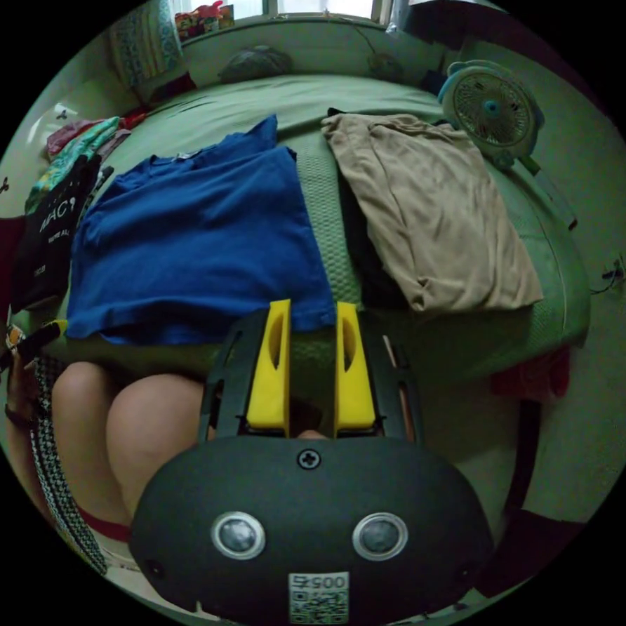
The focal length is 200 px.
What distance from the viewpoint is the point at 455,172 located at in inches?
9.07

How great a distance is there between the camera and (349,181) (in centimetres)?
22.2

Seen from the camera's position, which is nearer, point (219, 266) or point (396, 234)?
point (396, 234)

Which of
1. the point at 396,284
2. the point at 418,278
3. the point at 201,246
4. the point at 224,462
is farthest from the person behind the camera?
the point at 201,246

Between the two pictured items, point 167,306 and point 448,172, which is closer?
point 167,306

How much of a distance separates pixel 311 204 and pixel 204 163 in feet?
0.779

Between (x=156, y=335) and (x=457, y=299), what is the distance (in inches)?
13.49

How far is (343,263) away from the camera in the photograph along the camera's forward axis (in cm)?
21.9

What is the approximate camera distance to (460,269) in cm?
17.3

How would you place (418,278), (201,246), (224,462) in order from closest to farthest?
(224,462), (418,278), (201,246)

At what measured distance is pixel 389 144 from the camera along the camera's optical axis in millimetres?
232

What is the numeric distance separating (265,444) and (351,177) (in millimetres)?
281

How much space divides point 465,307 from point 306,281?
16.9 cm

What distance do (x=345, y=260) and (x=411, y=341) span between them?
0.121 metres

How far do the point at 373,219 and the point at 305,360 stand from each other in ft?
0.557

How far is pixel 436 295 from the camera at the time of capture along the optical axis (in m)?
0.154

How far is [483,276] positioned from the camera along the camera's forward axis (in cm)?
17.3

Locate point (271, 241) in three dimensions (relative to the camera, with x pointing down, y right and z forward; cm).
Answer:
(-8.6, -5.0, 22.7)

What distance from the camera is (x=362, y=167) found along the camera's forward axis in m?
0.219

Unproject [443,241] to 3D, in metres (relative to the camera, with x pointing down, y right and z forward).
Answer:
(-0.080, 0.144, 0.182)

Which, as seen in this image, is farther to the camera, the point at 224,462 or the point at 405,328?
the point at 405,328

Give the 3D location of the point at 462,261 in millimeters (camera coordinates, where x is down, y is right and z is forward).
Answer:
(-56, 164, 176)

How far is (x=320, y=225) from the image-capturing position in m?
0.237
